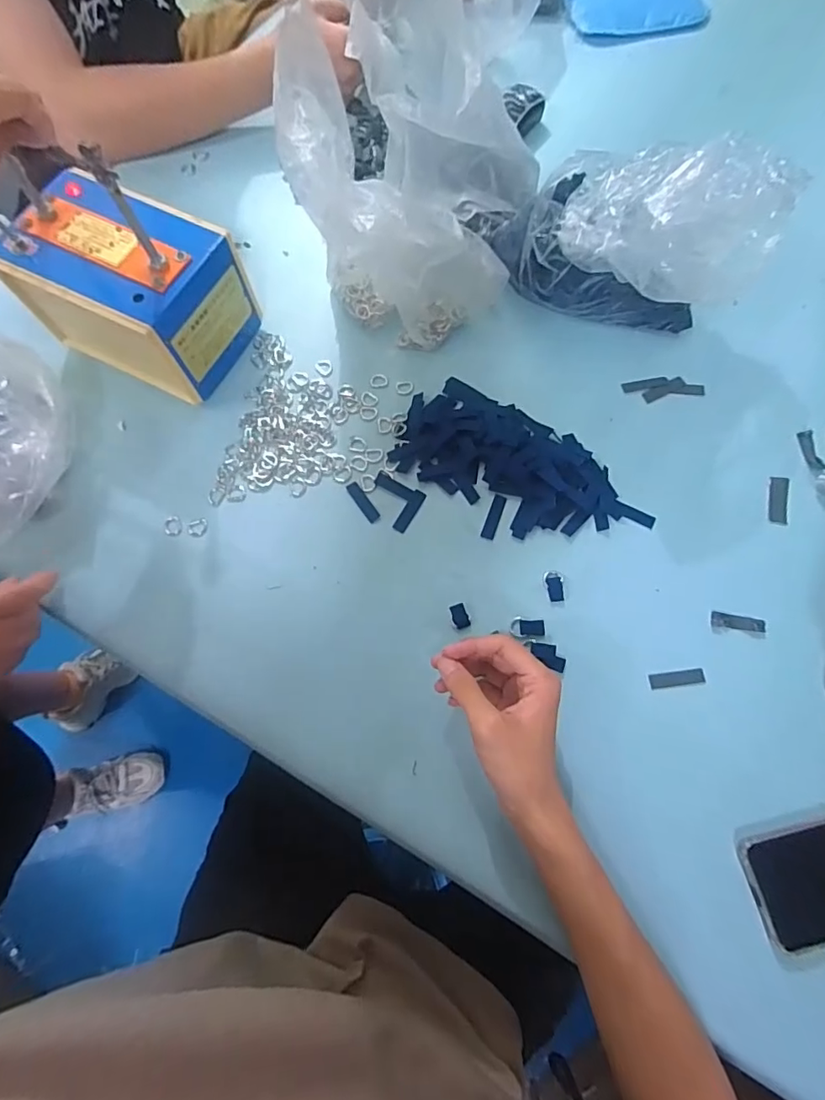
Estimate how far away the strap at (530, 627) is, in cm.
47.2
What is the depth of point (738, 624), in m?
0.466
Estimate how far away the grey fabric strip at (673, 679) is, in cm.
45.8
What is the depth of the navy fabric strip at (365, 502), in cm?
51.0
